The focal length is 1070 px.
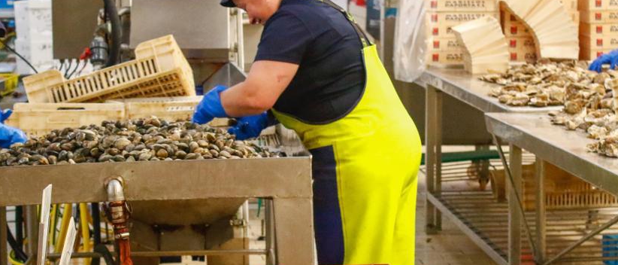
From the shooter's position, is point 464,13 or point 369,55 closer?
point 369,55

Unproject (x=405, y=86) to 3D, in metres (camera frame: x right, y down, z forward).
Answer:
(0.65, -0.31, 7.21)

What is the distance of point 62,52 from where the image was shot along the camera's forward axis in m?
6.26

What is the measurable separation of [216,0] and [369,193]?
2.12 metres

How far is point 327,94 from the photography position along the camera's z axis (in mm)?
3624

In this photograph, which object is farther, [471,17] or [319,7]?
[471,17]

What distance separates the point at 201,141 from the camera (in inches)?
114

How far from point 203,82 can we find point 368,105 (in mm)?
2163

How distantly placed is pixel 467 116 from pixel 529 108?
2.30 m

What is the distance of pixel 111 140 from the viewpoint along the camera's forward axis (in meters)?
2.90

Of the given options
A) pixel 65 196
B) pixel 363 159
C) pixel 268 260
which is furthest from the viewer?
pixel 268 260

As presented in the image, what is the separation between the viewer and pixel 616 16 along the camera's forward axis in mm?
6379

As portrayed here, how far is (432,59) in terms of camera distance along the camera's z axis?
643 cm

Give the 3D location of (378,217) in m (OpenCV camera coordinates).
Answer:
(0.24, 0.29, 3.65)

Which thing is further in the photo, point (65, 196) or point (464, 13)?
point (464, 13)

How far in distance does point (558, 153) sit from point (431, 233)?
113 inches

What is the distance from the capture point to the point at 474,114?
6.91m

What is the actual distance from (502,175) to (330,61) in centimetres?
281

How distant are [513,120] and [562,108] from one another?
360 millimetres

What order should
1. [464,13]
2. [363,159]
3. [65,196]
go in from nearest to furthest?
[65,196] < [363,159] < [464,13]

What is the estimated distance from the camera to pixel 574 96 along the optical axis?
445 centimetres

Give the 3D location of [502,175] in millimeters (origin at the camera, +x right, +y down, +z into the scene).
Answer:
(1121, 246, 6163)

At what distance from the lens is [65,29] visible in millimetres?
6256
